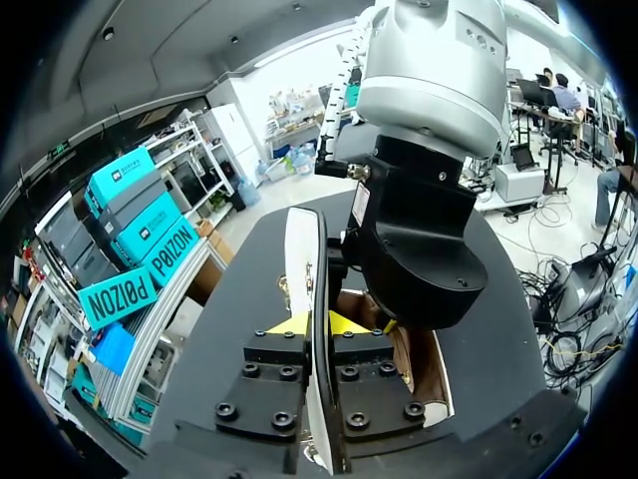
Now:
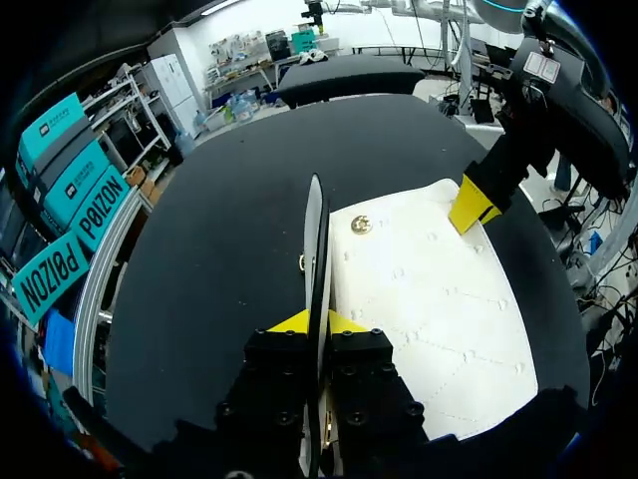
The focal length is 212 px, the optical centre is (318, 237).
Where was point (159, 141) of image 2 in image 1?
[223, 186]
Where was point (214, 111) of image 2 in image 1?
[276, 162]
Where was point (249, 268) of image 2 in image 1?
hidden
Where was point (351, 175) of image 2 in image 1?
hidden
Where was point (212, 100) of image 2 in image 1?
[273, 150]
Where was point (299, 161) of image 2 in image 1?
hidden
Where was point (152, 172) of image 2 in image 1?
[215, 214]
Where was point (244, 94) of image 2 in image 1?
[303, 147]
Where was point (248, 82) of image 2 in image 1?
[306, 134]
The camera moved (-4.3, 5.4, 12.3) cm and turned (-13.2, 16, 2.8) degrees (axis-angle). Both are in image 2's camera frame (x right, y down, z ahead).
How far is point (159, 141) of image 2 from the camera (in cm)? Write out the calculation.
Match in image 1: (223, 186)
Lens distortion: too large to triangulate
Depth by eye ≈ 248.3 cm
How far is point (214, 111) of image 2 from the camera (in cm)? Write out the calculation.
Match in image 1: (276, 162)
Lens distortion: too large to triangulate
Depth by eye ≈ 321.4 cm
